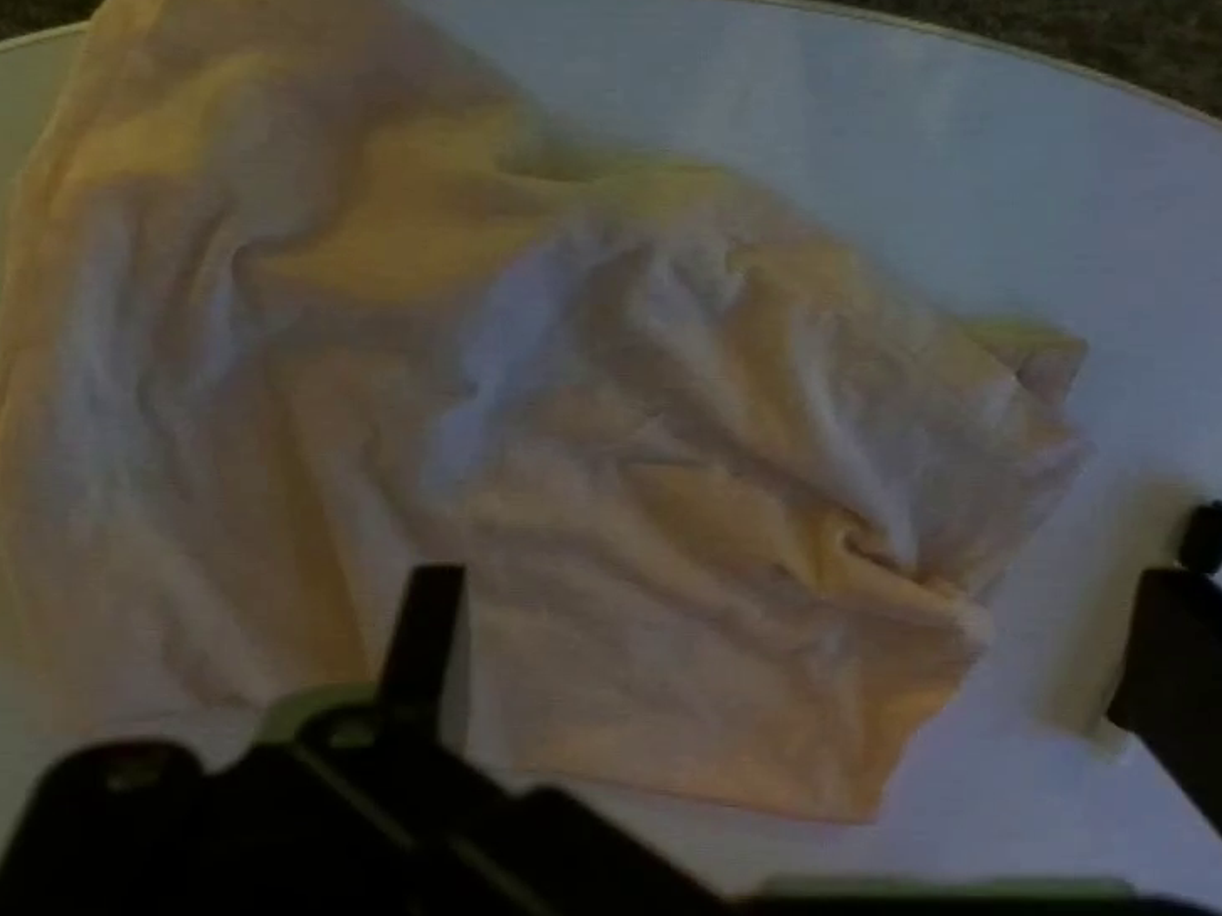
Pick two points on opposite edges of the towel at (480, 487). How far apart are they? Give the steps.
Actual span ≈ 40.1 cm
Opposite edges: (6, 247), (930, 715)
Span in the image = sqrt((930 - 6)^2 + (715 - 247)^2) = 1036 px
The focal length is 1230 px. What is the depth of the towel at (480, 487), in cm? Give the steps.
Distance = focal length * actual span / span in the image = 1230 * 40.1 / 1036 = 47.6 cm
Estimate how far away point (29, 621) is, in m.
0.485
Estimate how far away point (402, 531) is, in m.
0.479
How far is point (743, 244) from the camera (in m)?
0.441
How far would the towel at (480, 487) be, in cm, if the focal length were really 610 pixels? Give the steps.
Distance = focal length * actual span / span in the image = 610 * 40.1 / 1036 = 23.6 cm
